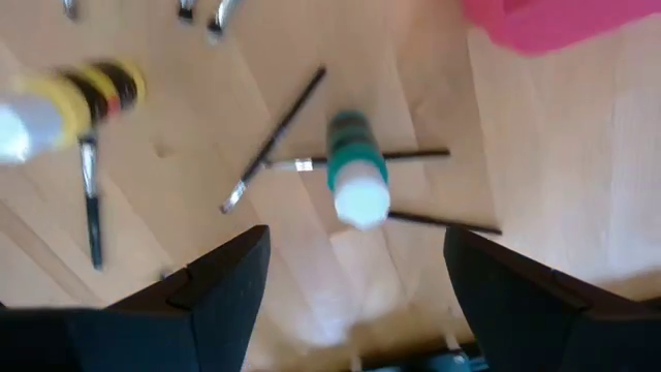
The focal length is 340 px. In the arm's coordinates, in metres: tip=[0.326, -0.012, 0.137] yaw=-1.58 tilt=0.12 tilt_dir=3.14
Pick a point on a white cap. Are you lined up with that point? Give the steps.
White cap: at (362, 194)
Where the gripper would land: (348, 151)
Gap right in the picture ≈ 0.005 m
Gap up in the picture ≈ -0.012 m
Picture right, in the arm's axes = (cos(yaw), sin(yaw)) = (cos(-1.58), sin(-1.58)) = (-0.009, -1.000)
Picture up, in the arm's axes = (-sin(yaw), cos(yaw)) = (1.000, -0.009)
Move = gap right × picture right + gap up × picture up = 0.005 × (-0.009, -1.000) + (-0.012) × (1.000, -0.009) = (-0.012, -0.005) m
New position = tip + move = (0.326, -0.012) + (-0.012, -0.005) = (0.314, -0.017) m
Length of the move = √((-0.012)² + (-0.005)²) = 0.013 m
Lined up (within 0.02 m)? 0.013 < 0.02, so yes
